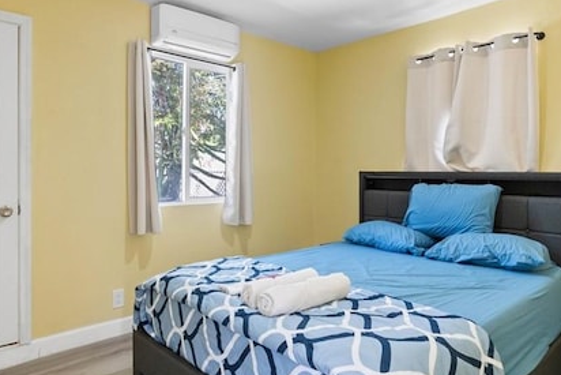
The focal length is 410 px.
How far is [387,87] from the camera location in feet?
12.6

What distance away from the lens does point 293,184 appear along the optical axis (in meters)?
4.37

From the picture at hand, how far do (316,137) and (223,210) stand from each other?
1453mm

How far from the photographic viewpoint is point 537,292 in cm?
206

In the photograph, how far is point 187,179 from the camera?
11.6 feet

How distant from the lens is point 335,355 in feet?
4.27

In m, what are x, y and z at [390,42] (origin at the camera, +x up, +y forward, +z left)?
(1.35, 3.80, -1.02)

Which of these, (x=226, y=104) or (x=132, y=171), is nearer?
(x=132, y=171)

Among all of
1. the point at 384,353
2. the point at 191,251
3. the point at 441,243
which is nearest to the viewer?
the point at 384,353

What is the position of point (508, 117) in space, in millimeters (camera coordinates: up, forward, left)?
(509, 2994, -1665)

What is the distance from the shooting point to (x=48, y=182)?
273cm

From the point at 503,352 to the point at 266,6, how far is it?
111 inches

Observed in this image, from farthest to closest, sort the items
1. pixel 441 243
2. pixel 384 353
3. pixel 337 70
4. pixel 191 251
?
pixel 337 70, pixel 191 251, pixel 441 243, pixel 384 353

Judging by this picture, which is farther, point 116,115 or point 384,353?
point 116,115

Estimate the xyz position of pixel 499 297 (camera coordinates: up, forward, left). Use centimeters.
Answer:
(-51, 192, -101)

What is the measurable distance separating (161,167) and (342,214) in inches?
75.2

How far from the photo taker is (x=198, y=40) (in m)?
3.27

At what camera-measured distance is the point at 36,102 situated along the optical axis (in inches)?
104

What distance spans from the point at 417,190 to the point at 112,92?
246 cm

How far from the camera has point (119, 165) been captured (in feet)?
10.1

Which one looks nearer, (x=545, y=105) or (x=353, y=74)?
(x=545, y=105)

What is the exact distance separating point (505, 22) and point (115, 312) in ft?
12.0

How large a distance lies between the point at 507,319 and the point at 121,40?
302 centimetres
